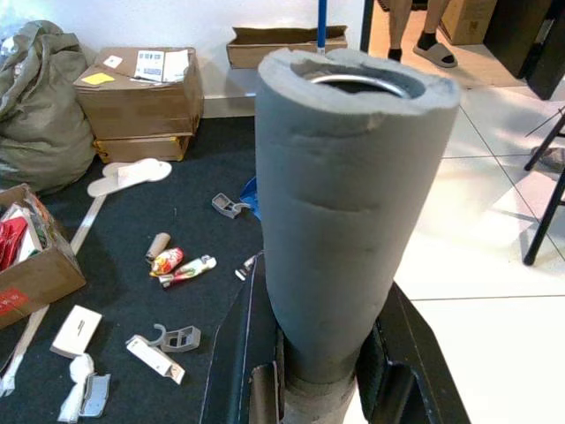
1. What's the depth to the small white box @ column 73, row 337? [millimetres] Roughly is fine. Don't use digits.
eight hundred fifty-eight millimetres
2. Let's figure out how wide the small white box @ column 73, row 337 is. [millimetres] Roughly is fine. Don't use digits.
seventy-two millimetres
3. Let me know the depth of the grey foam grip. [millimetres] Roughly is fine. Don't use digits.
fifty-six millimetres
